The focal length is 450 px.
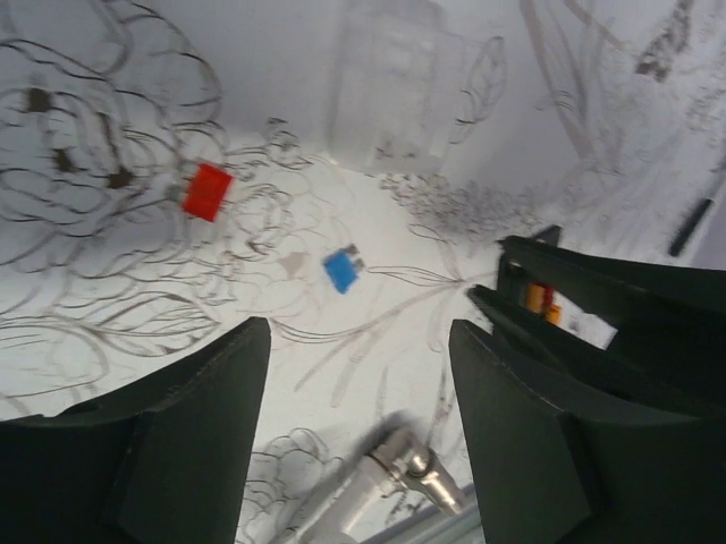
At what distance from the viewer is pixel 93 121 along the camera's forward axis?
133mm

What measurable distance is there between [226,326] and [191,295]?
0.075 feet

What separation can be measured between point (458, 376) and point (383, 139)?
115 mm

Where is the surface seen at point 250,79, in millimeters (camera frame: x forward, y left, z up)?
(156, 40, 69)

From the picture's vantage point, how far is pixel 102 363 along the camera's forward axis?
0.531 feet

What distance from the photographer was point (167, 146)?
14.8 cm

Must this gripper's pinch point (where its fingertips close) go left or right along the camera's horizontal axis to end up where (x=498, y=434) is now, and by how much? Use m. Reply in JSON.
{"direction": "right", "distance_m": 0.036}

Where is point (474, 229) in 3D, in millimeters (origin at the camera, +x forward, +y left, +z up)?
(272, -68, 27)

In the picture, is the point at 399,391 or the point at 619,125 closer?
the point at 399,391

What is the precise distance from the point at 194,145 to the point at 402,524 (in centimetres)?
34.0

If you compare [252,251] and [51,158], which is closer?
[51,158]

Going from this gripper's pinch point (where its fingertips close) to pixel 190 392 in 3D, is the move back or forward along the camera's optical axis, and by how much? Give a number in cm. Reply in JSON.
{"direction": "back", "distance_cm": 6.5}

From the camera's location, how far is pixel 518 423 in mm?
84

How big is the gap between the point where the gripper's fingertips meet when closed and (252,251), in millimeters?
58

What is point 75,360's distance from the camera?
15.5cm

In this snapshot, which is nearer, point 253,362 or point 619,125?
point 253,362

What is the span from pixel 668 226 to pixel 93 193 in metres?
0.566

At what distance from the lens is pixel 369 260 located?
22.6 centimetres

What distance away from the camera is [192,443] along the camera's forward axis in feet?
0.280

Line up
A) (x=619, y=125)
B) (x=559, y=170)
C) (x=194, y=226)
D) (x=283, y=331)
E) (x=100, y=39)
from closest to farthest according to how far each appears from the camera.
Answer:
1. (x=100, y=39)
2. (x=194, y=226)
3. (x=283, y=331)
4. (x=559, y=170)
5. (x=619, y=125)

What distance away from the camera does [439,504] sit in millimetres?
307

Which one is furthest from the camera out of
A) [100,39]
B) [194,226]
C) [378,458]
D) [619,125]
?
[619,125]

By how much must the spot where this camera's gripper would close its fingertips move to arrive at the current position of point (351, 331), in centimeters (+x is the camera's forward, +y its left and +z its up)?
(8.8, 0.0, -1.3)

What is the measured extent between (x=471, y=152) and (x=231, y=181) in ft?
0.451

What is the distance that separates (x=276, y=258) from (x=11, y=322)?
0.305 feet

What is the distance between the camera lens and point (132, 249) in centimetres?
15.3

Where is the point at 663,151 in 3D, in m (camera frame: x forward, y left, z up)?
(0.410, -0.279, 0.114)
